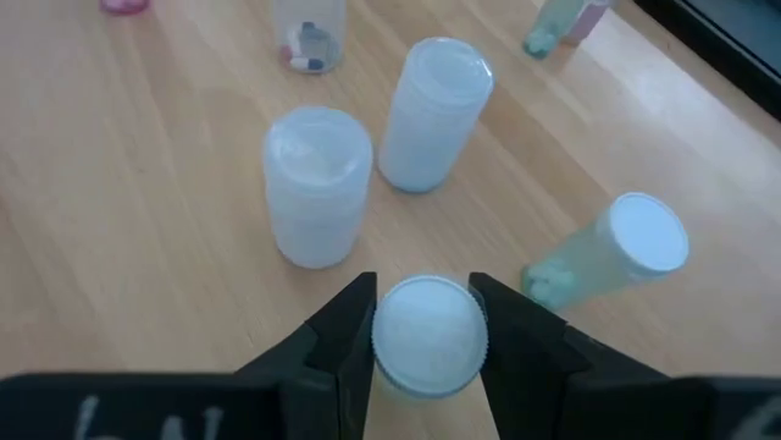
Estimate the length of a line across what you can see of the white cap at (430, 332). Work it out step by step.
Actual size ≈ 2.6 cm
Edges: (430, 275), (430, 397)
Size in the image = 397 - 275 = 122 px
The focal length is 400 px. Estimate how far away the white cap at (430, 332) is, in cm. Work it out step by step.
Distance = focal length · actual size / size in the image = 400 · 2.6 / 122 = 8.5 cm
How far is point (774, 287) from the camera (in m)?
0.244
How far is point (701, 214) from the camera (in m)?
0.260
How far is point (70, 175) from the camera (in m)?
0.164
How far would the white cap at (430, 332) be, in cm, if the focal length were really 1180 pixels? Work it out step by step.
Distance = focal length · actual size / size in the image = 1180 · 2.6 / 122 = 25.1 cm
